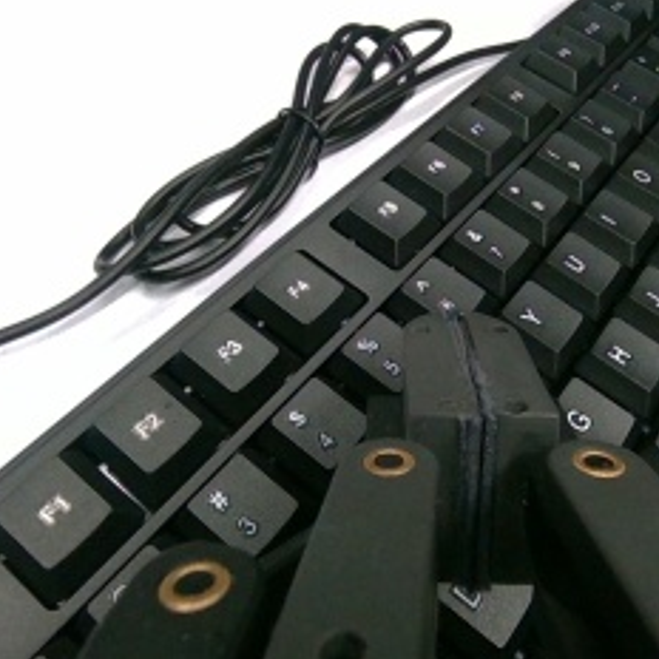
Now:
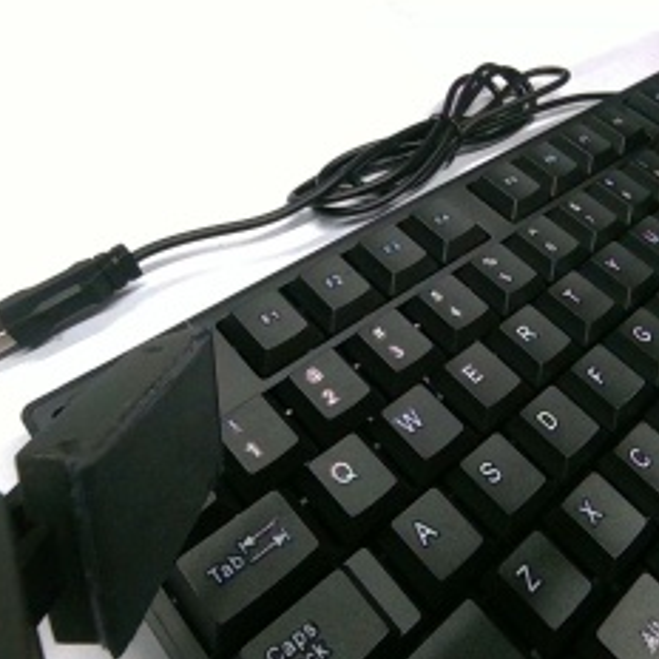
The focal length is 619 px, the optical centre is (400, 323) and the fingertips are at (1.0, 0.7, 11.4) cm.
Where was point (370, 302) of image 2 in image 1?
[202, 448]
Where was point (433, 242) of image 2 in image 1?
[288, 327]
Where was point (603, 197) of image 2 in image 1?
[509, 214]
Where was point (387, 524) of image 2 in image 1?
out of view
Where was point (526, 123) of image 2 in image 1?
[406, 100]
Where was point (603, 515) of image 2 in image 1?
out of view
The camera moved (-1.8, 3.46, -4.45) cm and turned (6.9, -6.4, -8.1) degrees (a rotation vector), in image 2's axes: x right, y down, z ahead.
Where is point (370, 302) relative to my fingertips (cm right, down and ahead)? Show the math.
Match in image 1: (202, 448)
Lens distortion: small
Without the rotation = (202, 448) rotated by (-6.9, 6.4, 8.1) degrees = (251, 498)
Parallax in y = 498 - 302 = 196 px
Pixels from centre = 498 - 323 = 175 px
Depth = (focal length · move down - pixels from centre · move ahead) / parallax = (619 · 3.46 - 175 · (-4.45)) / 196 = (2141.74 - (-778.75)) / 196 = 2920.49 / 196 = 14.9 cm
Right of the camera = (x - centre x) · depth / focal length = (370 - 400) · 14.9 / 619 = -0.7 cm
Down from the camera = (y - centre y) · depth / focal length = (302 - 323) · 14.9 / 619 = -0.5 cm
Offset = (right, down, depth) - fingertips = (-0.7, -0.5, 14.9) - (1.0, 0.7, 11.4) = (-1.7, -1.2, 3.5) cm
Between the fingers? no
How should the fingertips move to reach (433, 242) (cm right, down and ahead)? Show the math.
Match in image 1: (288, 327)
Lens distortion: small
Without the rotation = (288, 327) rotated by (-6.9, 6.4, 8.1) degrees = (353, 390)
Parallax in y = 390 - 242 = 148 px
Pixels from centre = 390 - 323 = 67 px
Depth = (focal length · move down - pixels from centre · move ahead) / parallax = (619 · 3.46 - 67 · (-4.45)) / 148 = (2141.74 - (-298.15)) / 148 = 2439.89 / 148 = 16.5 cm
Right of the camera = (x - centre x) · depth / focal length = (433 - 400) · 16.5 / 619 = 0.9 cm
Down from the camera = (y - centre y) · depth / focal length = (242 - 323) · 16.5 / 619 = -2.2 cm
Offset = (right, down, depth) - fingertips = (0.9, -2.2, 16.5) - (1.0, 0.7, 11.4) = (-0.1, -2.9, 5.1) cm
Between the fingers? no
